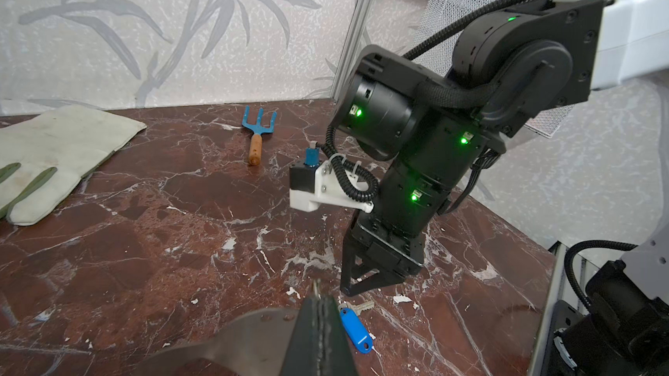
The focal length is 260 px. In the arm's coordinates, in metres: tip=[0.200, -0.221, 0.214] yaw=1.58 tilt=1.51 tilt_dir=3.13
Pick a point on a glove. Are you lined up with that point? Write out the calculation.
Glove: pixel (20, 165)
Where the gripper would land if it went straight down: below the picture
Error right in the picture ~ -0.334 m
Error up in the picture ~ 0.225 m
Picture right, in the arm's axes = (cos(yaw), sin(yaw)) = (cos(1.58), sin(1.58)) = (-0.009, 1.000)
Picture up, in the arm's axes = (-sin(yaw), cos(yaw)) = (-1.000, -0.009)
Move = error right * picture right + error up * picture up = -0.334 * (-0.009, 1.000) + 0.225 * (-1.000, -0.009) = (-0.222, -0.336) m
Target = tip + move = (0.200, -0.221) + (-0.222, -0.336) = (-0.022, -0.557) m
Distance to move = sqrt((-0.222)**2 + (-0.336)**2) = 0.403 m
Lined up (within 0.02 m)? 0.403 >= 0.02, so no
